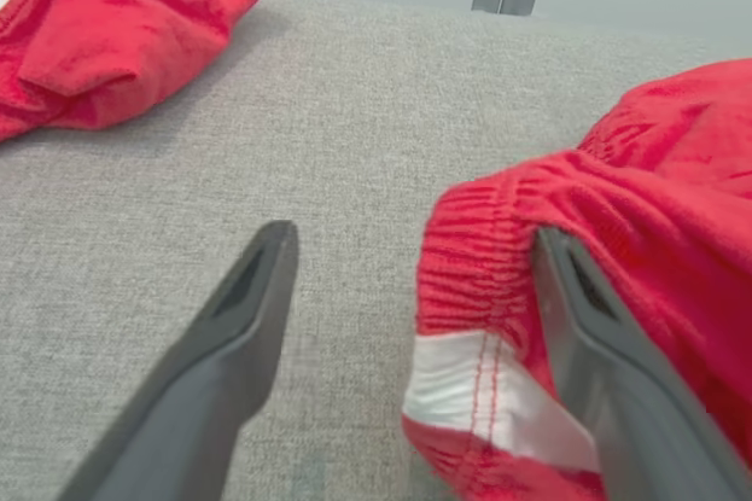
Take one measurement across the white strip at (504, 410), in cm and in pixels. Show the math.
True size: about 1.7 cm
Endpoints: (493, 445), (520, 363)
Size in pixels = sqrt((520 - 493)^2 + (445 - 363)^2) = 86 px
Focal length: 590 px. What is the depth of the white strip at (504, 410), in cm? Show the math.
Distance = focal length * true size / size in pixels = 590 * 1.7 / 86 = 11.7 cm
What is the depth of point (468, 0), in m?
0.68
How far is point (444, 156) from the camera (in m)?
0.24
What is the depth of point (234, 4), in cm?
27.1
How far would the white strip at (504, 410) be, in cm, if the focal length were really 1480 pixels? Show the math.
Distance = focal length * true size / size in pixels = 1480 * 1.7 / 86 = 29.3 cm
